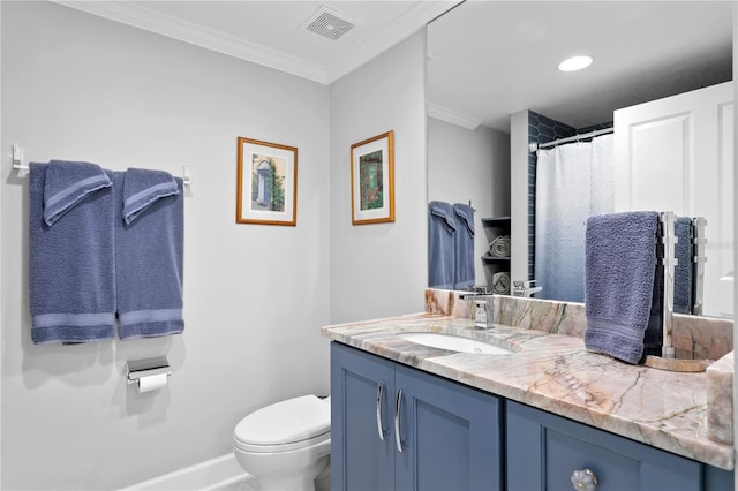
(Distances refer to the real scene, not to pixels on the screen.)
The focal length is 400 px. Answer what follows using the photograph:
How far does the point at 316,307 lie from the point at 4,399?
150cm

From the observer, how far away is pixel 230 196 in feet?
7.30

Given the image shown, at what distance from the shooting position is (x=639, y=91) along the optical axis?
1246 mm

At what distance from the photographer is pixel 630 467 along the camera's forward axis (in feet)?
2.42

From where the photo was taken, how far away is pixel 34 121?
1709 millimetres

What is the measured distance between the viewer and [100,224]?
1.79 meters

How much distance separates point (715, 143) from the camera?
1055 millimetres

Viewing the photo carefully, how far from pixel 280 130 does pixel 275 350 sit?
1.32m

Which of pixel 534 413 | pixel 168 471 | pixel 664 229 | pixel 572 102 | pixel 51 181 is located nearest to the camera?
pixel 534 413

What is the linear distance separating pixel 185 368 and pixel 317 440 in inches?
32.6

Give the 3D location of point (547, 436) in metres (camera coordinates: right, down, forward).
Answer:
(0.38, 0.41, 0.85)

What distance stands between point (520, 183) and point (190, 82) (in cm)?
174

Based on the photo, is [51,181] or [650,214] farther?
[51,181]

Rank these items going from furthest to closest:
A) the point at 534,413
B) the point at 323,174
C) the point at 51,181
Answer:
the point at 323,174 → the point at 51,181 → the point at 534,413

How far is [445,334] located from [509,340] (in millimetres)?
288

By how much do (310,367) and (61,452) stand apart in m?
1.25

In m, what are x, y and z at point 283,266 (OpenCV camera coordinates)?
(-0.52, 0.13, 2.41)

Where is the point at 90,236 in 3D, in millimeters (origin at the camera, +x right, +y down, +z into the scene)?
(-1237, -38, 1766)

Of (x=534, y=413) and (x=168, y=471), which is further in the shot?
(x=168, y=471)

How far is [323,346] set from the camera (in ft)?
8.39

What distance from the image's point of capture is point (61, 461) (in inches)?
69.0

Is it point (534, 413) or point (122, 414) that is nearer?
point (534, 413)

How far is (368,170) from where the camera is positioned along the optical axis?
2248mm
